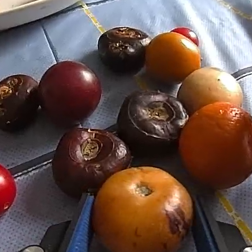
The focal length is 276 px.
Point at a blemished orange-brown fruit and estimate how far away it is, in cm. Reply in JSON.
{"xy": [141, 214], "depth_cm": 10.2}
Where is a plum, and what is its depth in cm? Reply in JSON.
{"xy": [69, 90], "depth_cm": 15.4}
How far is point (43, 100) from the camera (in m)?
0.159
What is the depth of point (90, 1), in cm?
27.7
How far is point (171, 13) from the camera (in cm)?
26.7
